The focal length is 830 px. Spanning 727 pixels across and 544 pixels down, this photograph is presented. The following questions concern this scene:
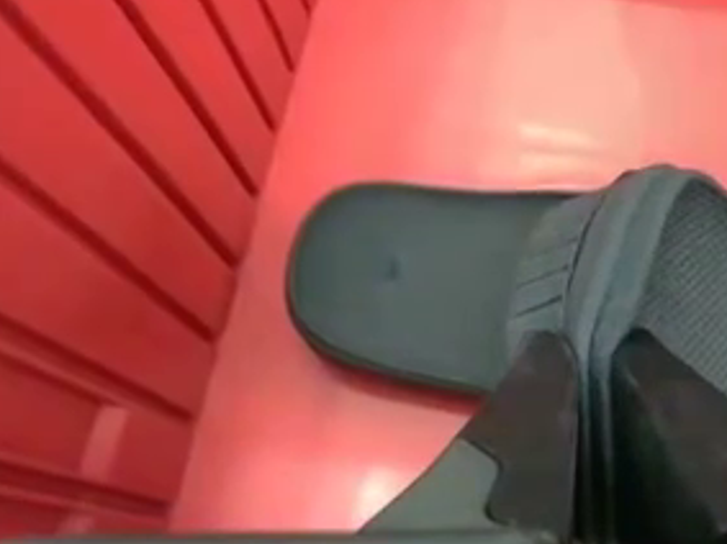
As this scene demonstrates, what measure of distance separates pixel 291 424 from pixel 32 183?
140 mm

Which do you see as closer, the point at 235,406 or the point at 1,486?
the point at 1,486

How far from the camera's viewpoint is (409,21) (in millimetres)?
391

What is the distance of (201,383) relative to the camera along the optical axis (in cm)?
33.1

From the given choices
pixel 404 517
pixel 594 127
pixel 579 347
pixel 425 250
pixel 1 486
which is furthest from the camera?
pixel 594 127

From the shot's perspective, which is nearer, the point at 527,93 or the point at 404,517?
the point at 404,517

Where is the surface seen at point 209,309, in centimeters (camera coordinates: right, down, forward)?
(-5.6, 1.4, 33.0)

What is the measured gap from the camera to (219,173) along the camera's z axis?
32.6 centimetres

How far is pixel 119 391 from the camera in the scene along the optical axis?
0.913ft

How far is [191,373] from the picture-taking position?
32.3cm

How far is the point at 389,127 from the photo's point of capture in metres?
0.371

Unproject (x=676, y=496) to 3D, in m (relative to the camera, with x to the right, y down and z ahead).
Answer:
(0.026, 0.019, 0.067)

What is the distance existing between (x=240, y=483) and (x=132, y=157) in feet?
0.414

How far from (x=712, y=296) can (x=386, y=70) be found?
27.5cm

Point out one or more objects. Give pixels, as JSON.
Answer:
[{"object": "slides", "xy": [592, 432]}]

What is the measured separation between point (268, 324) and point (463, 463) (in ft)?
0.909

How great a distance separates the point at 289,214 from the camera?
1.186ft

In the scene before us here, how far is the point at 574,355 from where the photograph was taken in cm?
9.4
